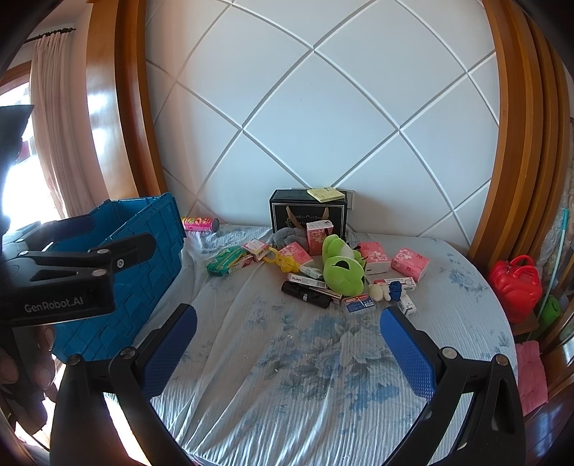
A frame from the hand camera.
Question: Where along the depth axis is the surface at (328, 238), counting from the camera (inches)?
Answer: From the lens, the surface at (328, 238) is about 27.5 inches away.

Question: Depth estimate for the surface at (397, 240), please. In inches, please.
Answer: The depth of the surface at (397, 240) is 33.3 inches.

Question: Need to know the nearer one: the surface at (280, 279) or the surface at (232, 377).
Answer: Between the surface at (280, 279) and the surface at (232, 377), the one closer to the camera is the surface at (232, 377).

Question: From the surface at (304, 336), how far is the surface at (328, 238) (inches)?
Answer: The Euclidean distance from the surface at (304, 336) to the surface at (328, 238) measures 12.5 inches.

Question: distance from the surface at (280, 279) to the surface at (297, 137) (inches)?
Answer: The 3D distance between the surface at (280, 279) and the surface at (297, 137) comes to 20.6 inches.

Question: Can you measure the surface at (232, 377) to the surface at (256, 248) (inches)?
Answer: A string stretched from the surface at (232, 377) to the surface at (256, 248) would measure 18.3 inches.

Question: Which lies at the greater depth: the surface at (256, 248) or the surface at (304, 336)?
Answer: Between the surface at (304, 336) and the surface at (256, 248), the one that lies farther from the camera is the surface at (256, 248).

